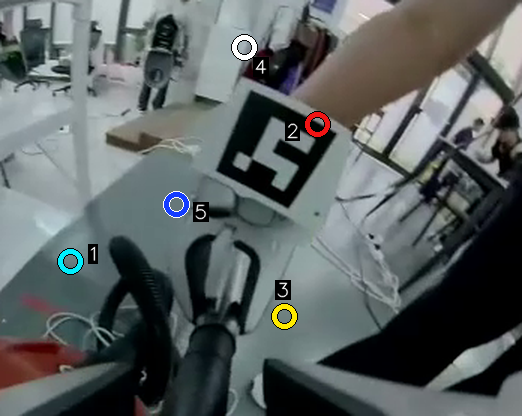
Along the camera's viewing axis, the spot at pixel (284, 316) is 0.713 meters out.
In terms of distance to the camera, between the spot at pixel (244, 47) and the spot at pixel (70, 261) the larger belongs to the spot at pixel (244, 47).
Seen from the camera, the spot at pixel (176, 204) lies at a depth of 0.915 meters.
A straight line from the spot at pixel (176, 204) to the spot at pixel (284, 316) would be 0.618 meters long.
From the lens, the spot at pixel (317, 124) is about 0.119 meters away.
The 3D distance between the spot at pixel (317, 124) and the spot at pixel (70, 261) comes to 0.729 meters.
